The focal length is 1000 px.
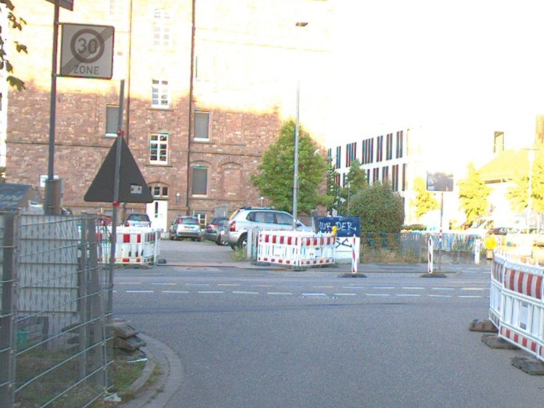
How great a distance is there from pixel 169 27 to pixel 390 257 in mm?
39039

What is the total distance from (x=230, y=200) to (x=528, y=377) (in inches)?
2479

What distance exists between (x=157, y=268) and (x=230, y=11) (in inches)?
1739

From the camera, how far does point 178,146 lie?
71.9 meters

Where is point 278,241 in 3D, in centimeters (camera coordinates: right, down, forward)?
(23, 118, 3362)

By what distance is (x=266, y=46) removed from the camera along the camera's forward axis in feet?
242

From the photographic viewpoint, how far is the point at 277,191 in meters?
66.2

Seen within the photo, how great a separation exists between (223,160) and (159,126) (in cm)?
515

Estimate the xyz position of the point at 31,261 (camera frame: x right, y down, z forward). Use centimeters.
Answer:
(-168, 39, 731)

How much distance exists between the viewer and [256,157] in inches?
2892

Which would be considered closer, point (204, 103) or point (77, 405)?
point (77, 405)

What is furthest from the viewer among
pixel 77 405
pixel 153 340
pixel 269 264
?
pixel 269 264

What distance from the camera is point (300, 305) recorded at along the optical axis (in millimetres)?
18578

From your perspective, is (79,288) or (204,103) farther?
(204,103)

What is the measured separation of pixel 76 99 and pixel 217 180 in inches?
435

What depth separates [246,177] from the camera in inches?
2889

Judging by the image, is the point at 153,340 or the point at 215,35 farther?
the point at 215,35

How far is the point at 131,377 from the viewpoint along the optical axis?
33.4 feet

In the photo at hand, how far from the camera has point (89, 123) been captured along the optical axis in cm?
7125

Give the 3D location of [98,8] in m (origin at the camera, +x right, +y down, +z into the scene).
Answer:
(-11.92, -12.90, 71.56)

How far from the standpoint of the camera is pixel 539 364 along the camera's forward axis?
35.9 ft

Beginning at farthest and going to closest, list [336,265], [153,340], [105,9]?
[105,9] > [336,265] > [153,340]

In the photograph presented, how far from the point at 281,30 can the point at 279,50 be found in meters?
1.50
